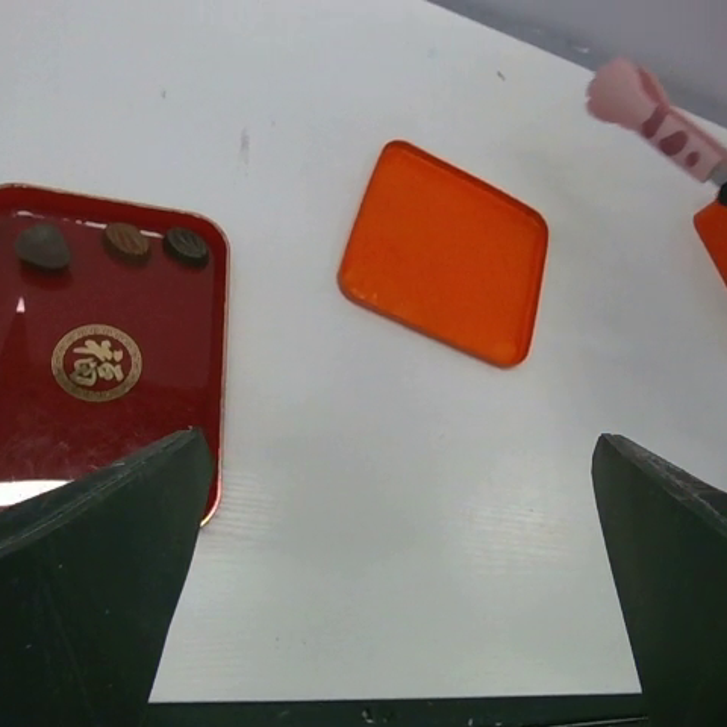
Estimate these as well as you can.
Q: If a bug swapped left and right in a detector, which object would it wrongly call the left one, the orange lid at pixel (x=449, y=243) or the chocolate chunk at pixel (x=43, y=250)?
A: The orange lid.
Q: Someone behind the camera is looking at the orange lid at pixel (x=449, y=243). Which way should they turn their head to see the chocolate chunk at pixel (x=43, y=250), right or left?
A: Left.
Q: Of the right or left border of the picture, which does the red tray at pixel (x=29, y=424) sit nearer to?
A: Left.
